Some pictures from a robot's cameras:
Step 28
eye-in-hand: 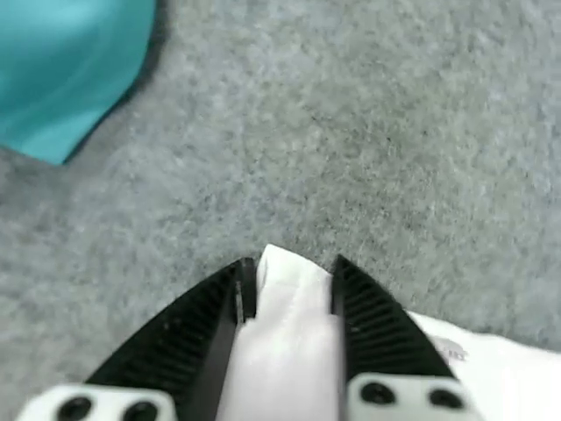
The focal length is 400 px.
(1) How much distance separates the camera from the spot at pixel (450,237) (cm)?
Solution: About 13.8 centimeters
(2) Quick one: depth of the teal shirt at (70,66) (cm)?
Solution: About 9.0 centimeters
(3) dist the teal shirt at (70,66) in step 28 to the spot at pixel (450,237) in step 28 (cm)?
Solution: About 12.5 centimeters
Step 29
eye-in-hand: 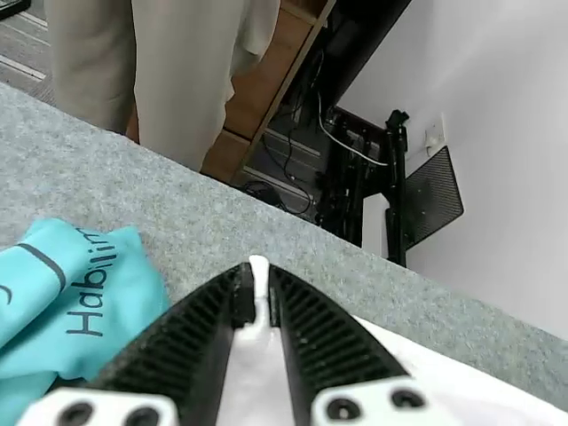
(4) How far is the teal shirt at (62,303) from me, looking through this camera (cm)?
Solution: About 21.4 centimeters
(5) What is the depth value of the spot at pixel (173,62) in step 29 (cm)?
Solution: About 48.3 centimeters
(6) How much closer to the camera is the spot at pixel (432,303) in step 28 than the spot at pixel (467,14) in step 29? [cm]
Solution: 85.4 centimeters
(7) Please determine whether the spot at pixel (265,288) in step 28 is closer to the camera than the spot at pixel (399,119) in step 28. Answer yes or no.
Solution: Yes
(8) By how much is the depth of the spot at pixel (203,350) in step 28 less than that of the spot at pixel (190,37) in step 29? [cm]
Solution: 36.6 centimeters
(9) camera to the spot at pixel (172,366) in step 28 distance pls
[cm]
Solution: About 8.5 centimeters
